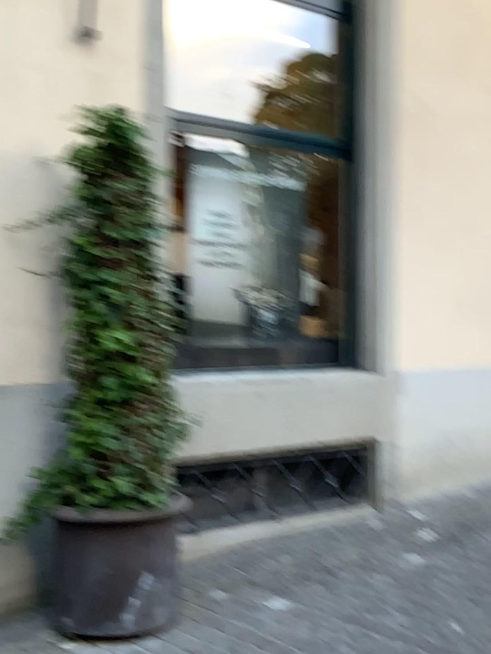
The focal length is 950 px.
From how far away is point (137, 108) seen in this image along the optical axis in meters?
4.64

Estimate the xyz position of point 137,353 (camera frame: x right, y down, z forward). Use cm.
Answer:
(-46, 11, 406)

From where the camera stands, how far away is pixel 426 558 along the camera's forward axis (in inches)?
174

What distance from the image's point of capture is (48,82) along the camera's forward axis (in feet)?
14.1

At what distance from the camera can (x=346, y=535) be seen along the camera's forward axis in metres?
4.81

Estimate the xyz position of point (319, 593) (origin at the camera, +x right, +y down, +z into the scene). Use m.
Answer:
(0.31, 1.13, 4.04)

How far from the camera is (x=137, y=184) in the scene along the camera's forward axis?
13.4 feet

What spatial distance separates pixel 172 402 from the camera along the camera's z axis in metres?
4.82

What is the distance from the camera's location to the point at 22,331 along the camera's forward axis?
423 centimetres

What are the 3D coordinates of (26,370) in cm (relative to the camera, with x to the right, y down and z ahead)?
(-98, 20, 423)

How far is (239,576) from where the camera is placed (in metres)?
4.30

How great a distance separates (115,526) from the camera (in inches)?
151
